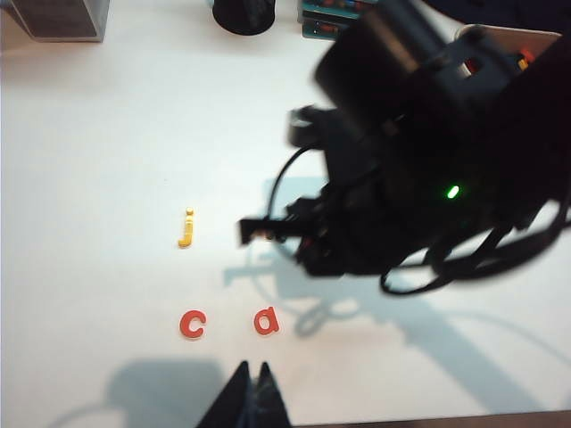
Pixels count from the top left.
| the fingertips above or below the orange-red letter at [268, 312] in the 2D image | below |
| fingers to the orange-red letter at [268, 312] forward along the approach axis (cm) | 22 |
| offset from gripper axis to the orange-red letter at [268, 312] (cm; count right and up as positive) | -2, -19 |
